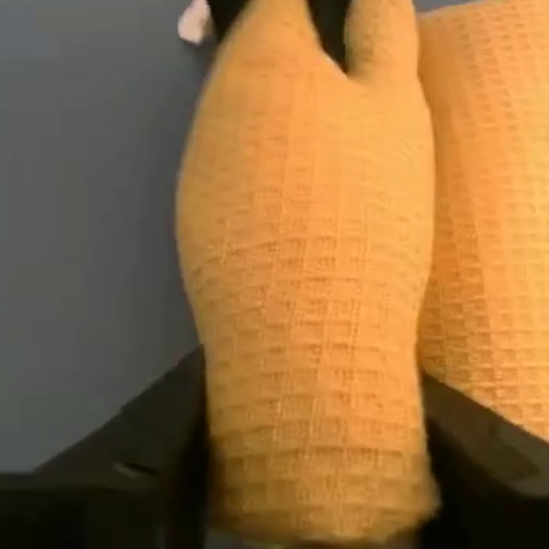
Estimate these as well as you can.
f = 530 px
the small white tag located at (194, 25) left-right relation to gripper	left
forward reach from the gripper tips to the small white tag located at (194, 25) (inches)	2.8
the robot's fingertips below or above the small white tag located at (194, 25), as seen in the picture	below
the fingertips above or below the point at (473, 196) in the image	below
